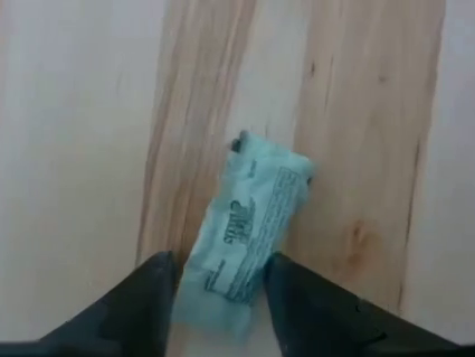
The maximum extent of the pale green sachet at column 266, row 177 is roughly 4.7 cm.
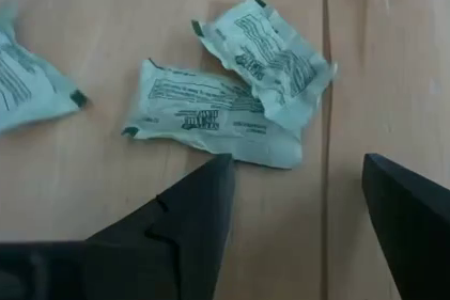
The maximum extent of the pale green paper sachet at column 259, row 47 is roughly 4.6 cm.
